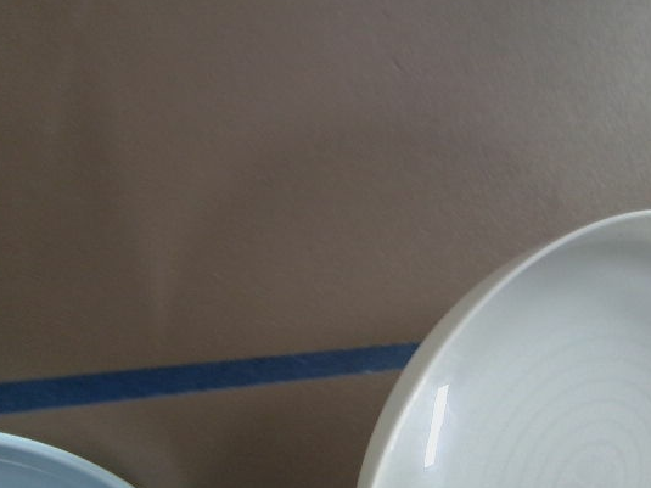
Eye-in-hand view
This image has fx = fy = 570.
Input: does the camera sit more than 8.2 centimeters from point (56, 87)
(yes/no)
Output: Yes
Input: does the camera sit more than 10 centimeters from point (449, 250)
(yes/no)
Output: Yes
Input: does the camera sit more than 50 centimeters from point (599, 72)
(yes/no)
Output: No
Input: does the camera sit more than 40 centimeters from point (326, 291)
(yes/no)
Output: No
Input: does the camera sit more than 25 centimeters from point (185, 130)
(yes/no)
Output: No
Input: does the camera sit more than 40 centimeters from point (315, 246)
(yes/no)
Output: No
